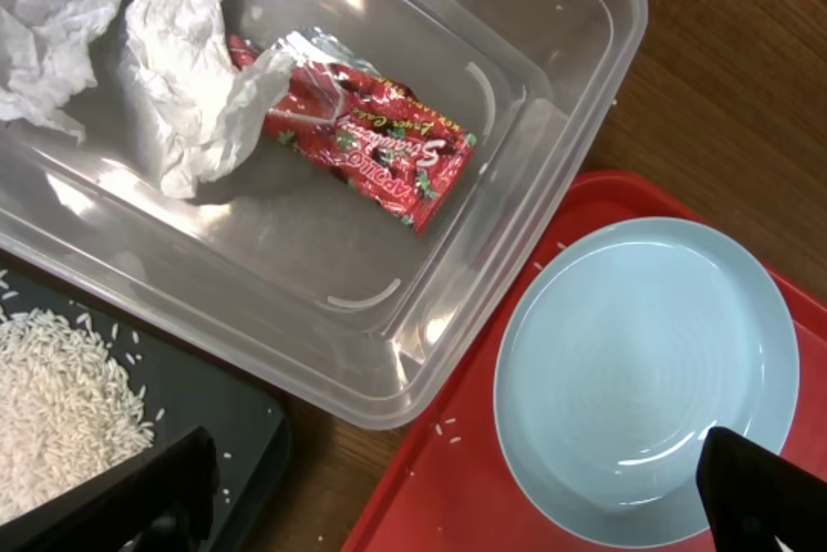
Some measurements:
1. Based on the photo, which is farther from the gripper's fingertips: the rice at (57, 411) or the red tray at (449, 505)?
rice
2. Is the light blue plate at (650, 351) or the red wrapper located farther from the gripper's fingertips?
light blue plate
